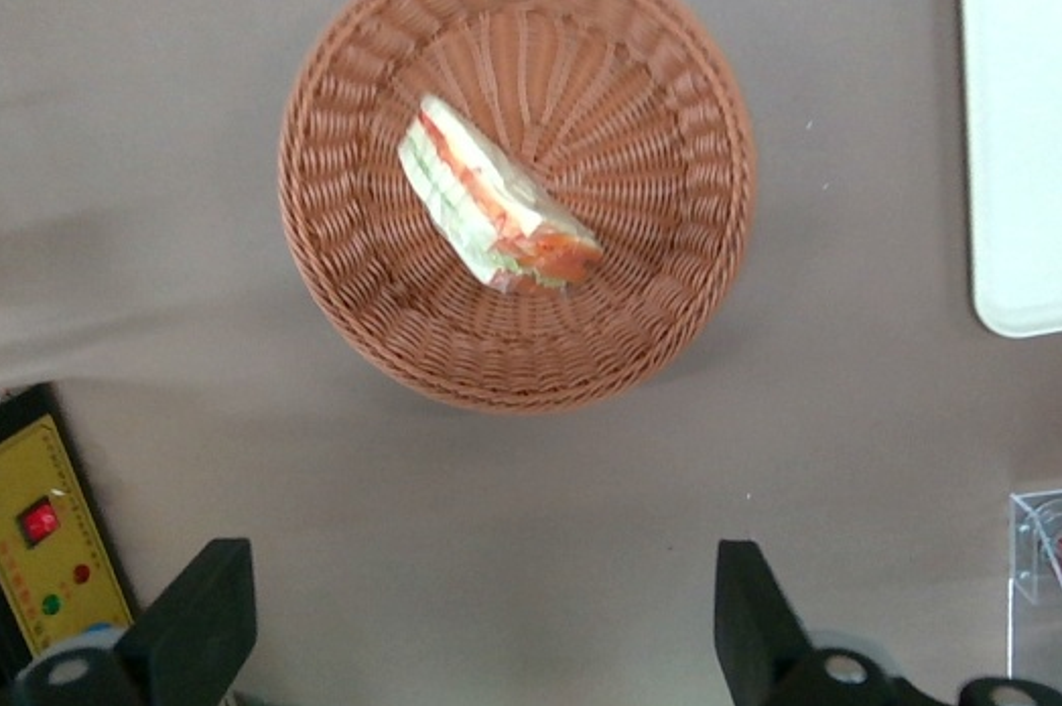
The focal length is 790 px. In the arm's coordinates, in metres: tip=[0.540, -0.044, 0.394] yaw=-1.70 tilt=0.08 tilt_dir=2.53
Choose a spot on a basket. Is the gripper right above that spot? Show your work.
Basket: pixel (559, 47)
Going straight down, the gripper lands at: (543, 271)
Gap right in the image: about 0.008 m
Gap up in the image: about 0.129 m
Image right, in the arm's axes = (cos(yaw), sin(yaw)) = (cos(-1.70), sin(-1.70)) = (-0.129, -0.992)
Image up, in the arm's axes = (-sin(yaw), cos(yaw)) = (0.992, -0.129)
Move = gap right * image right + gap up * image up = 0.008 * (-0.129, -0.992) + 0.129 * (0.992, -0.129) = (0.127, -0.025) m
New position = tip + move = (0.540, -0.044) + (0.127, -0.025) = (0.667, -0.069) m
Length of the move = sqrt(0.127^2 + (-0.025)^2) = 0.129 m
Lined up (within 0.02 m)? 0.129 >= 0.02, so no
